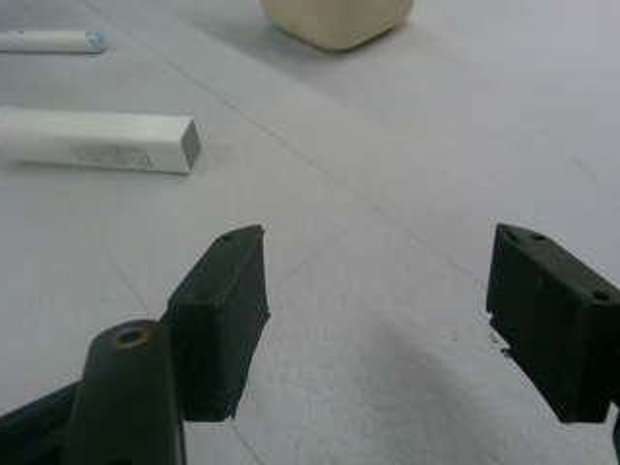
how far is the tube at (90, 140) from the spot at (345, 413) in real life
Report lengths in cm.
15.4 cm
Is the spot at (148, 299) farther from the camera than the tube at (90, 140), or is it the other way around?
the tube at (90, 140)
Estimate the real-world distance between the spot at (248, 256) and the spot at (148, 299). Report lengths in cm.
8.5 cm
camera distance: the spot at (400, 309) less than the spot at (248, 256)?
no
